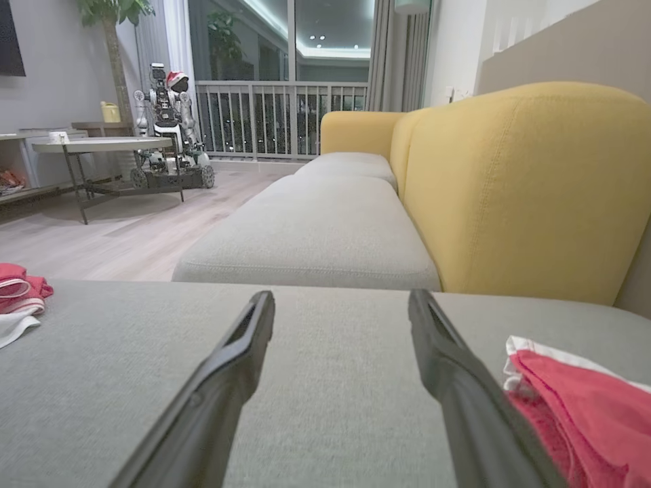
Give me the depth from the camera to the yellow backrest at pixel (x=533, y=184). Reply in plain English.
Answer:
The depth at the yellow backrest at pixel (x=533, y=184) is 0.51 m.
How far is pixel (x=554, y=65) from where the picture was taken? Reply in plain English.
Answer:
In this image, the depth of pixel (x=554, y=65) is roughly 0.89 m.
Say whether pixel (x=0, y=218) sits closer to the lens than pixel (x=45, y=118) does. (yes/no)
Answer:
yes
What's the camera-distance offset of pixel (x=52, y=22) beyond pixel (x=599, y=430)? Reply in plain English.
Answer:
Subtracting the depth of pixel (x=599, y=430) from that of pixel (x=52, y=22) gives 2.29 m.
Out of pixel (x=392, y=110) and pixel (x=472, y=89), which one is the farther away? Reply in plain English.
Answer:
Out of pixel (x=392, y=110) and pixel (x=472, y=89), the one further from the camera is pixel (x=392, y=110).
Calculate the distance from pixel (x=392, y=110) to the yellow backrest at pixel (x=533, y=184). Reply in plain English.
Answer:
Pixel (x=392, y=110) and the yellow backrest at pixel (x=533, y=184) sit about 3.05 m from each other.
